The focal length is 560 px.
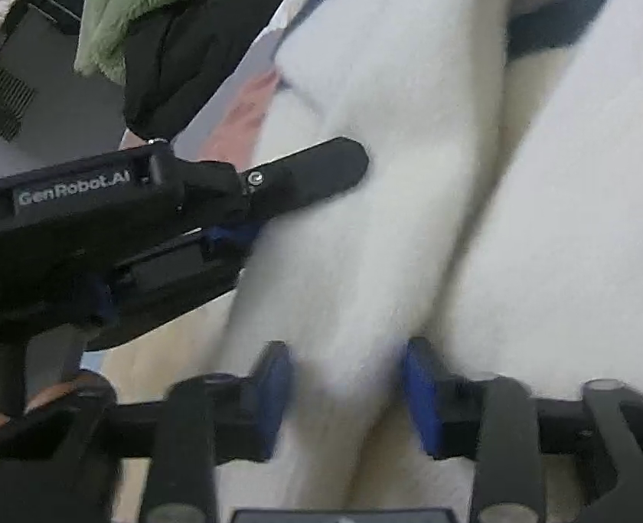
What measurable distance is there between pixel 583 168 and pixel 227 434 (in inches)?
4.77

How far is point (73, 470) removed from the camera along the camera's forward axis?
66 millimetres

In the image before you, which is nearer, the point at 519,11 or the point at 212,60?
the point at 519,11

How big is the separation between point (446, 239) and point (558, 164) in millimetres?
41

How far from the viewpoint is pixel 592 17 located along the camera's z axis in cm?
19.2

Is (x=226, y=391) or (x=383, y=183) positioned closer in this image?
(x=226, y=391)

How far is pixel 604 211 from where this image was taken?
0.14 metres

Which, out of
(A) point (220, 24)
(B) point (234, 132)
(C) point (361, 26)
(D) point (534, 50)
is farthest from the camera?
(A) point (220, 24)

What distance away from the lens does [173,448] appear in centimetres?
7.5

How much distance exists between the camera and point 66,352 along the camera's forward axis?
0.18m

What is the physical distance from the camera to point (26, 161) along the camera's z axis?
198.5 centimetres

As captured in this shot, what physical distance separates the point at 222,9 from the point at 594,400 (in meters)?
0.62

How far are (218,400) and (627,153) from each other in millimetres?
125

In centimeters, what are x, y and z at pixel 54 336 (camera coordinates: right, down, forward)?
(-9.5, 2.8, 18.5)

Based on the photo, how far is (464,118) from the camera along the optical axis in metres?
0.18

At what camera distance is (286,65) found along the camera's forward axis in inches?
12.20

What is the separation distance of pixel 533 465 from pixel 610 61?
0.450ft

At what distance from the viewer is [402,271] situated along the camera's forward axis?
163 mm

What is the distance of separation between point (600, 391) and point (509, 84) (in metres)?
0.17

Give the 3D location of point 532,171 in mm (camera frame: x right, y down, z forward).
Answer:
(64, -27, 162)

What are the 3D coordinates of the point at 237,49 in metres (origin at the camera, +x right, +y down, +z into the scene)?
(-0.096, -0.237, 0.601)

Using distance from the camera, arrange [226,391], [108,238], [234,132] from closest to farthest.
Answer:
1. [226,391]
2. [108,238]
3. [234,132]

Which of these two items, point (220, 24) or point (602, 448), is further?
point (220, 24)
